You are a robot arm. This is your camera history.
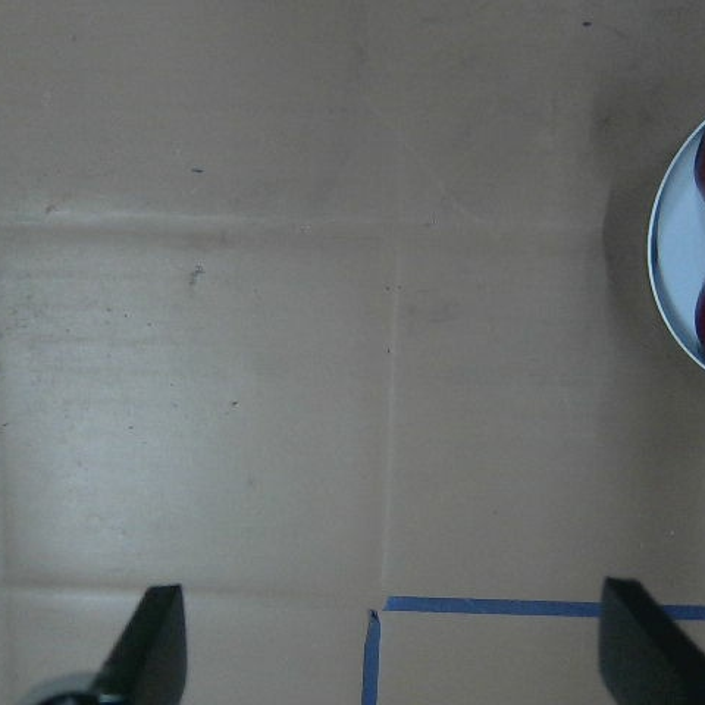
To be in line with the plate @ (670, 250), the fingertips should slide 18.0 cm right.
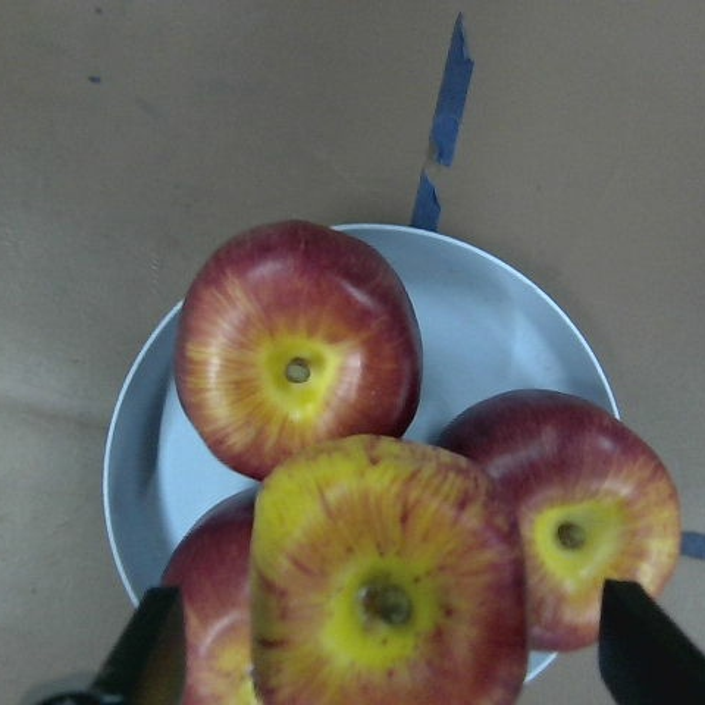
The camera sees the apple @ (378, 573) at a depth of 12.9 cm.
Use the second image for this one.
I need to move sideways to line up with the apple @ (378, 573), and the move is 0.4 cm left.
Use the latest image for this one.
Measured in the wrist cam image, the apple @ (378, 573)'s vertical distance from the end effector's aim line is 2.0 cm up.
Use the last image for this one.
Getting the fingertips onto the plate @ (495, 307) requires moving 4.3 cm right, 6.7 cm up and 8.5 cm forward.
